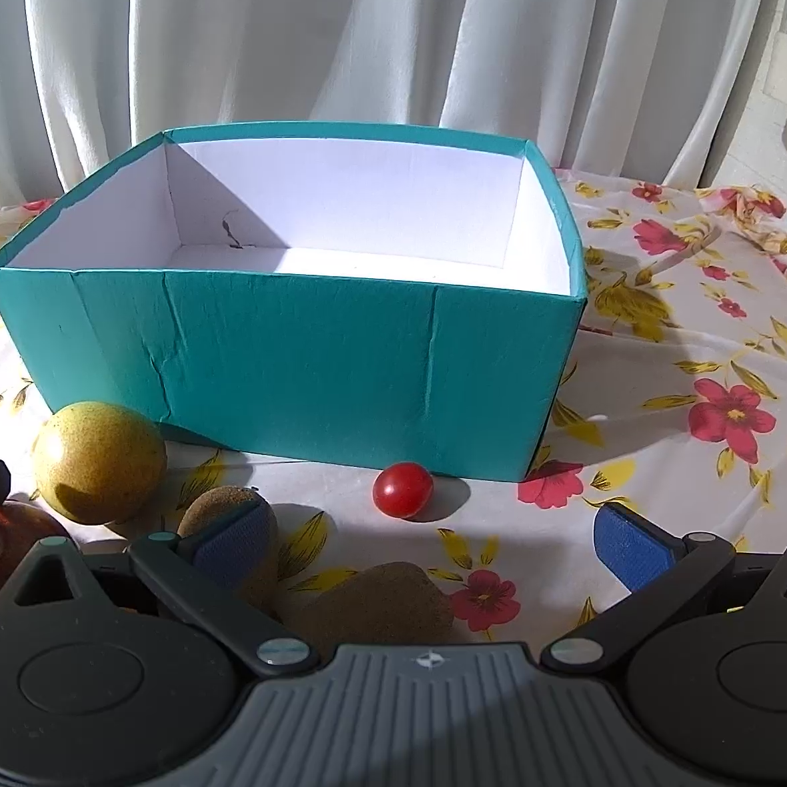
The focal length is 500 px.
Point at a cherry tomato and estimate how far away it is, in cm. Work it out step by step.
Pixel: (403, 489)
Endpoints: (374, 483), (431, 497)
Apparent size = sqrt((431 - 374)**2 + (497 - 483)**2) = 59 px
Physical size ~ 2.6 cm
Depth = focal length * physical size / apparent size = 500 * 2.6 / 59 = 22.0 cm
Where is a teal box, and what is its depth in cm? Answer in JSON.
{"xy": [291, 345], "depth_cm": 18.6}
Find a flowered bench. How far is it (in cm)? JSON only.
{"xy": [723, 365], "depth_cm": 32.5}
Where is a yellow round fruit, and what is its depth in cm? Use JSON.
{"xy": [97, 462], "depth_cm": 17.4}
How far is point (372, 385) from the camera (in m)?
0.20
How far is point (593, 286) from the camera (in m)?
0.38
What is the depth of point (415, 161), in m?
0.33
